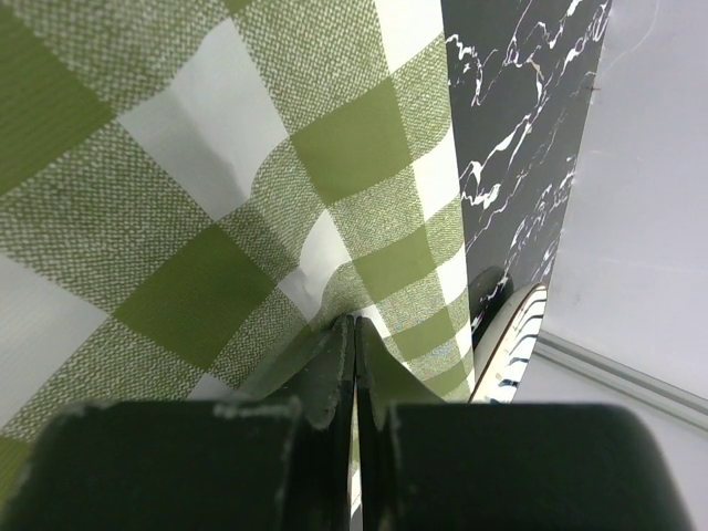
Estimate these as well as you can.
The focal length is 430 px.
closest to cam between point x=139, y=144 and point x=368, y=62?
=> point x=139, y=144
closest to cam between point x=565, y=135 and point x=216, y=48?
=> point x=216, y=48
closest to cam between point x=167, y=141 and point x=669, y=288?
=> point x=167, y=141
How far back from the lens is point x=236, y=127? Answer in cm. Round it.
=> 8
